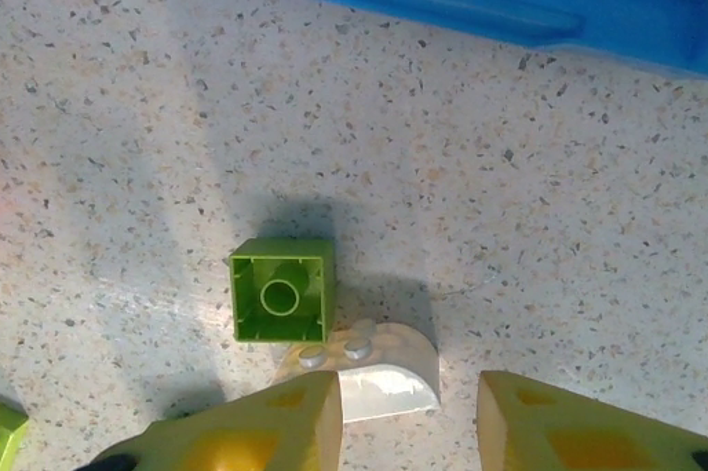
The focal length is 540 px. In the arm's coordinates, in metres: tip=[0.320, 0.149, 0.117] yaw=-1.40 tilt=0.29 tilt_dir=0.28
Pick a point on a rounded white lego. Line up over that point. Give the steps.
Rounded white lego: pixel (372, 373)
Going straight down, the gripper lands at: (415, 243)
Offset right in the picture ≈ -0.013 m
Offset up in the picture ≈ -0.036 m
Picture right, in the arm's axes = (cos(yaw), sin(yaw)) = (cos(-1.40), sin(-1.40)) = (0.170, -0.985)
Picture up, in the arm's axes = (-sin(yaw), cos(yaw)) = (0.985, 0.170)
Move = offset right × picture right + offset up × picture up = -0.013 × (0.170, -0.985) + (-0.036) × (0.985, 0.170) = (-0.038, 0.007) m
New position = tip + move = (0.320, 0.149) + (-0.038, 0.007) = (0.282, 0.156) m
Distance to move = √((-0.038)² + 0.007²) = 0.039 m
Lined up before the move (within 0.02 m)? 0.039 ≥ 0.02, so no
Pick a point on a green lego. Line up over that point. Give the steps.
Green lego: pixel (281, 291)
Going straight down, the gripper lands at: (415, 243)
Offset right in the picture ≈ -0.046 m
Offset up in the picture ≈ -0.013 m
Picture right, in the arm's axes = (cos(yaw), sin(yaw)) = (cos(-1.40), sin(-1.40)) = (0.170, -0.985)
Picture up, in the arm's axes = (-sin(yaw), cos(yaw)) = (0.985, 0.170)
Move = offset right × picture right + offset up × picture up = -0.046 × (0.170, -0.985) + (-0.013) × (0.985, 0.170) = (-0.021, 0.043) m
New position = tip + move = (0.320, 0.149) + (-0.021, 0.043) = (0.299, 0.192) m
Distance to move = √((-0.021)² + 0.043²) = 0.048 m
Lined up before the move (within 0.02 m)? 0.048 ≥ 0.02, so no
